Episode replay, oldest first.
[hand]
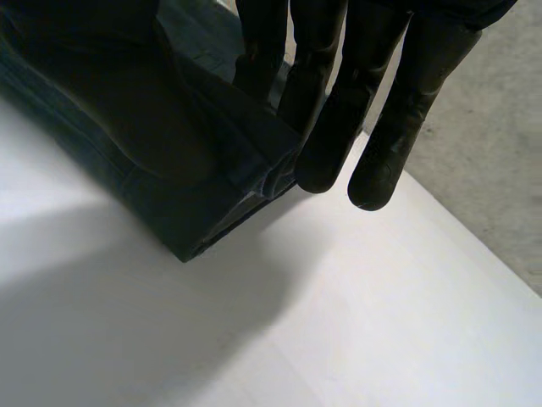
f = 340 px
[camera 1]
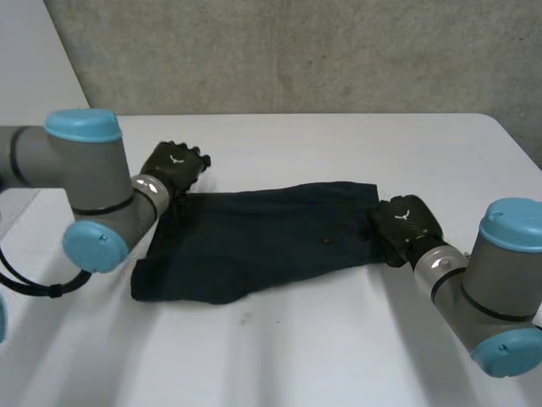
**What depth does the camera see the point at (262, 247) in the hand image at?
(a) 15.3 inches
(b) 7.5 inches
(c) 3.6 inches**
(b) 7.5 inches

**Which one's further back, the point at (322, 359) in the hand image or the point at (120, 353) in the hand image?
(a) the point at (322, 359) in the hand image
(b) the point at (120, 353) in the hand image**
(a) the point at (322, 359) in the hand image

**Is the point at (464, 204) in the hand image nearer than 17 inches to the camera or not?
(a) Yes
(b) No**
(b) No

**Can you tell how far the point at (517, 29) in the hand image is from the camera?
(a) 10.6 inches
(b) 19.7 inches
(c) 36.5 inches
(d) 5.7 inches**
(b) 19.7 inches

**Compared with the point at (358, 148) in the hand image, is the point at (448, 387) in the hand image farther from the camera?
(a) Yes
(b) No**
(b) No

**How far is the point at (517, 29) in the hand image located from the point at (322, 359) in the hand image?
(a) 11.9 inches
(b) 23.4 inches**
(b) 23.4 inches

